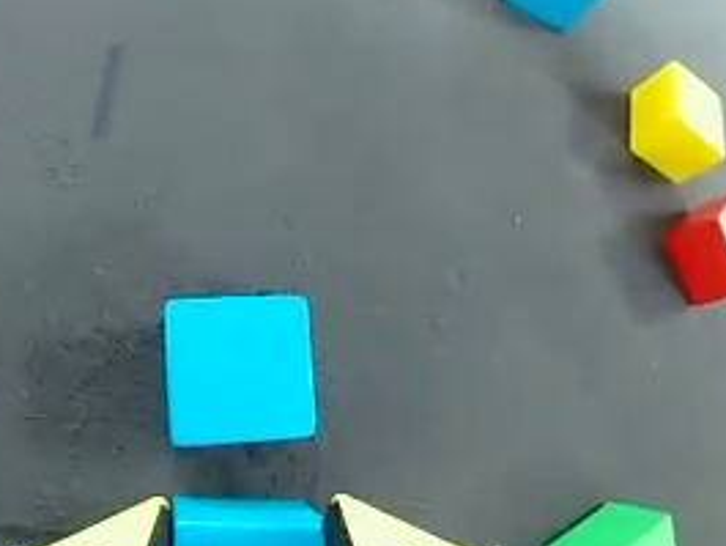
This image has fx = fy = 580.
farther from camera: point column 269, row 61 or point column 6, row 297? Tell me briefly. My answer is point column 269, row 61.
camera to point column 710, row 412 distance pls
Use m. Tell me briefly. About 0.198 m.
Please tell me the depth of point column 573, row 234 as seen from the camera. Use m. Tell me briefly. Roughly 0.190 m.
